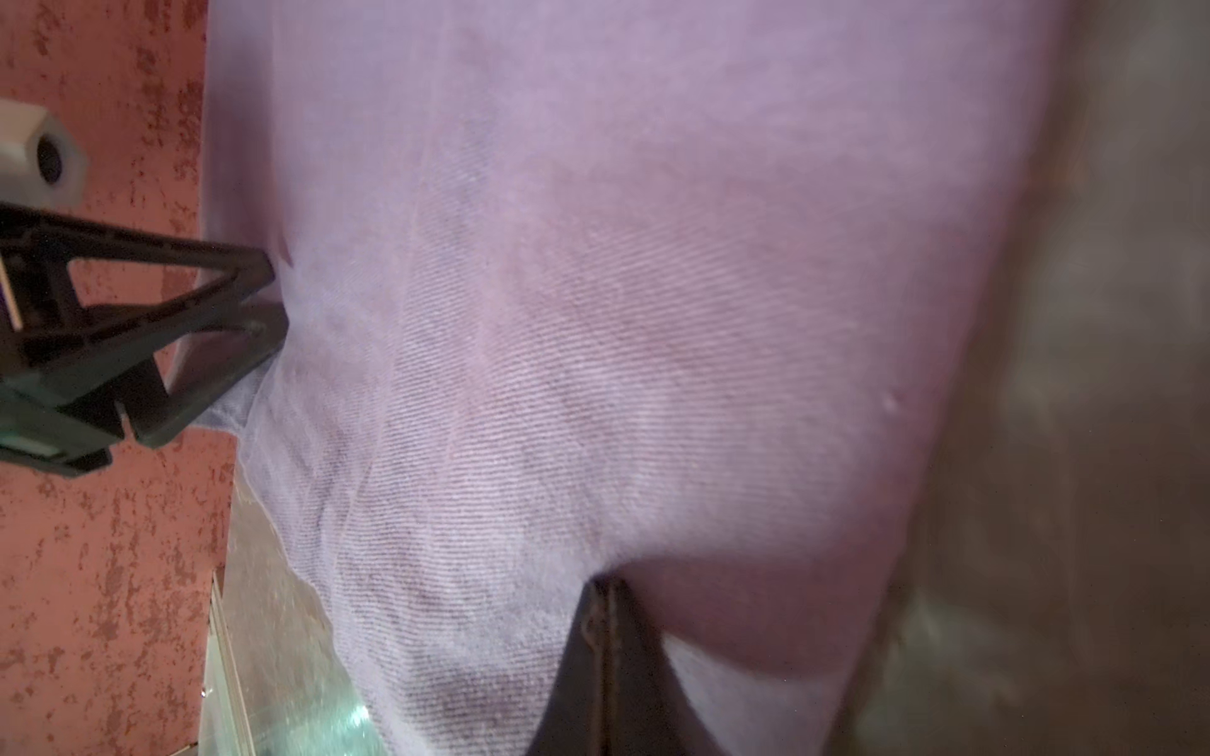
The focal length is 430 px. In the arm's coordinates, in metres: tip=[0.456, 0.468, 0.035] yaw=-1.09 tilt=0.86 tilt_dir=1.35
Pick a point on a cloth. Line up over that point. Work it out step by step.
Cloth: pixel (632, 232)
Spot straight below the gripper: (593, 610)
Offset right in the picture ≈ 0.015 m
Offset up in the picture ≈ 0.074 m
Picture right, in the arm's axes = (cos(yaw), sin(yaw)) = (cos(-1.09), sin(-1.09)) = (0.462, -0.887)
Picture up, in the arm's axes = (-sin(yaw), cos(yaw)) = (0.887, 0.462)
Move = offset right × picture right + offset up × picture up = 0.015 × (0.462, -0.887) + 0.074 × (0.887, 0.462) = (0.073, 0.021) m
Goal = tip + move = (0.456, 0.468) + (0.073, 0.021) = (0.529, 0.489) m
Length of the move = √(0.073² + 0.021²) = 0.076 m
Lined up to begin with (within 0.02 m)? 0.076 ≥ 0.02, so no
